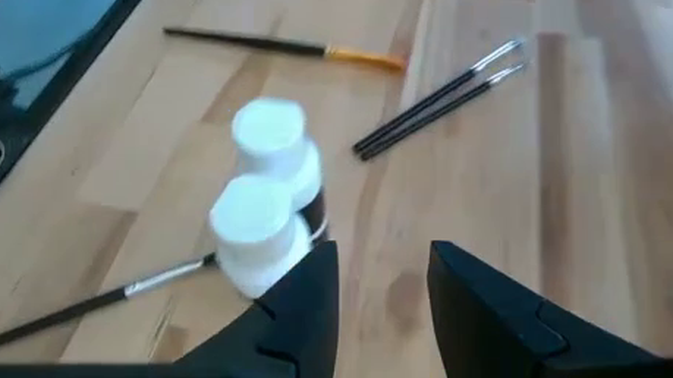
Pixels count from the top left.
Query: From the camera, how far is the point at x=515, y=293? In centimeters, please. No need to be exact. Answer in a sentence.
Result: The camera is 8 cm from the point at x=515, y=293.
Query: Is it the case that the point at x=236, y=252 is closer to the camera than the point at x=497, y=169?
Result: Yes
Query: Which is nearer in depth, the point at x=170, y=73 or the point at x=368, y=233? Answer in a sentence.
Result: I'd say the point at x=368, y=233.
